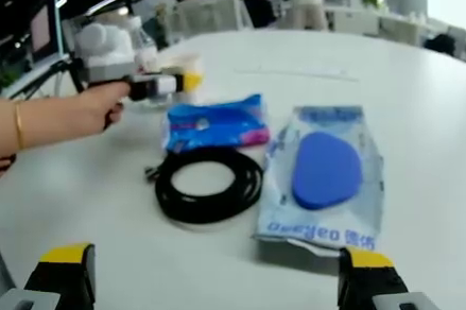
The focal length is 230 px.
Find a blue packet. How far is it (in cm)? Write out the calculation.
Pixel: (230, 124)
Edge pixels: (166, 130), (263, 118)
Span in the image = √((263 − 166)² + (130 − 118)²) = 98 px
Physical span ≈ 12.9 cm
Depth = focal length × physical span ÷ span in the image = 230 × 12.9 ÷ 98 = 30.3 cm
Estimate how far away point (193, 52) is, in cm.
75.1
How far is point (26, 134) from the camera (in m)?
0.172
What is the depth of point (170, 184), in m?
0.228
